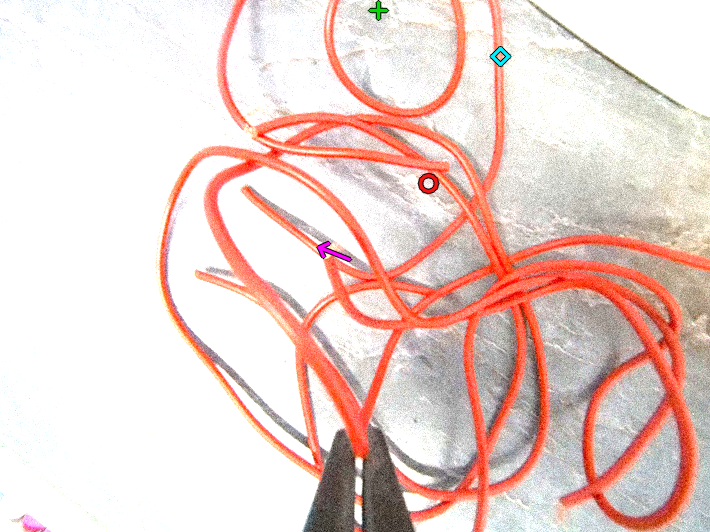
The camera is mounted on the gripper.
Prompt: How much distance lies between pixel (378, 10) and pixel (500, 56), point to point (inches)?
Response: I'd say 2.1 inches.

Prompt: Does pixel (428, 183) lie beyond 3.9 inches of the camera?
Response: Yes.

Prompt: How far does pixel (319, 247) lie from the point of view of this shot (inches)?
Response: 5.7 inches or so.

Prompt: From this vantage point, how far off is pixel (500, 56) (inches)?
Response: Its depth is about 5.5 inches.

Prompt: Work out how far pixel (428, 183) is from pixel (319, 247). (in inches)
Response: Straight line: 2.0 inches.

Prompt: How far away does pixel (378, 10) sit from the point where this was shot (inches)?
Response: It's roughly 5.6 inches from the lens.

